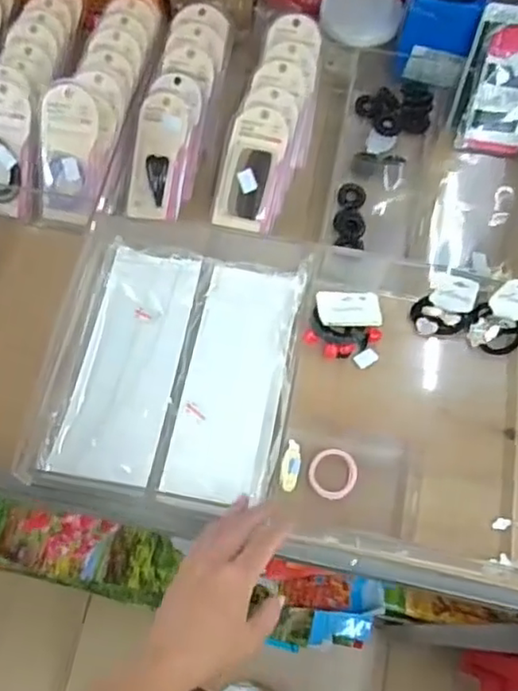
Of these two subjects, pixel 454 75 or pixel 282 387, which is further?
pixel 454 75

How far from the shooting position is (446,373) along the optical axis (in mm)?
672

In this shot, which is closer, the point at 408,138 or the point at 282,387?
the point at 282,387

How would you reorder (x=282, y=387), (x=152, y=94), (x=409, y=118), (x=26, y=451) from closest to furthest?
(x=26, y=451)
(x=282, y=387)
(x=152, y=94)
(x=409, y=118)

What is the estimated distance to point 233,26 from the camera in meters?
0.776

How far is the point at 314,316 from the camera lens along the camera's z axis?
2.240 feet

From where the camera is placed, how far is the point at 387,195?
76.3cm

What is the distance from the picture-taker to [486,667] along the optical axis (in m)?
1.082

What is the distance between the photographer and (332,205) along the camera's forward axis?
2.435 feet

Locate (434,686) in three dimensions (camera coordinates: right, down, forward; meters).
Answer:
(0.324, 0.628, 1.143)

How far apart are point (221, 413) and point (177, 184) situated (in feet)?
0.891

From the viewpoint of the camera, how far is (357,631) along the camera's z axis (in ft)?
3.388

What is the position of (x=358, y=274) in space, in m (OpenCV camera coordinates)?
(0.112, -0.079, 0.721)

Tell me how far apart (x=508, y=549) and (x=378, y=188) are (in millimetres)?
425

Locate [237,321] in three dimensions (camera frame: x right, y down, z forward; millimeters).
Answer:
(-23, -25, 678)

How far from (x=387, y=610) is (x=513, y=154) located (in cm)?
70.3

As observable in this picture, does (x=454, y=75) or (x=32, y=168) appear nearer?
(x=32, y=168)

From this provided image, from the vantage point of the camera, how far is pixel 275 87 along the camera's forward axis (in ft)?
2.411

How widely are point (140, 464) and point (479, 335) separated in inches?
15.02

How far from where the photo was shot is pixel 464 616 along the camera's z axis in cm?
97.8

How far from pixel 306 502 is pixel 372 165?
1.368 ft

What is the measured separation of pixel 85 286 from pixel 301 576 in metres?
0.649

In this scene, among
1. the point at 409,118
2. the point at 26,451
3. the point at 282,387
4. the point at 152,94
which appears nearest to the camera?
the point at 26,451
